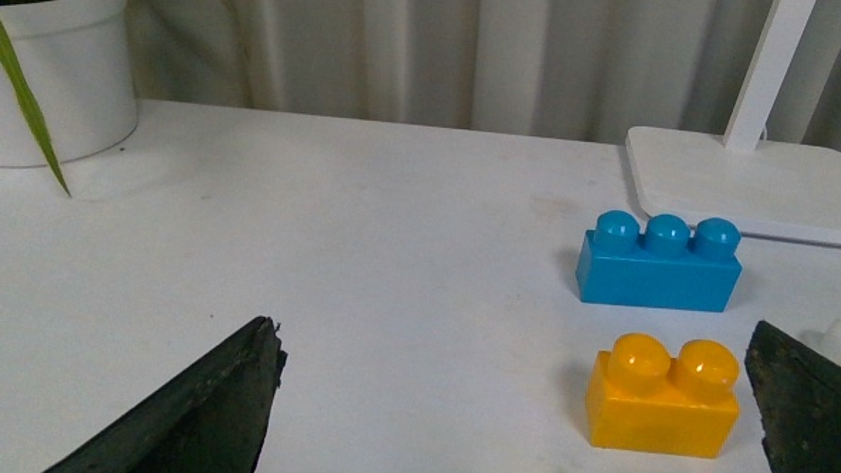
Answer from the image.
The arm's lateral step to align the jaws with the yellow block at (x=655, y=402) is eight centimetres to the right.
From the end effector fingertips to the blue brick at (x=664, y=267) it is twenty-nine centimetres.
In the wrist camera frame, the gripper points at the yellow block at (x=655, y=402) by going down.
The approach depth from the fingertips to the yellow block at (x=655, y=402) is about eleven centimetres.
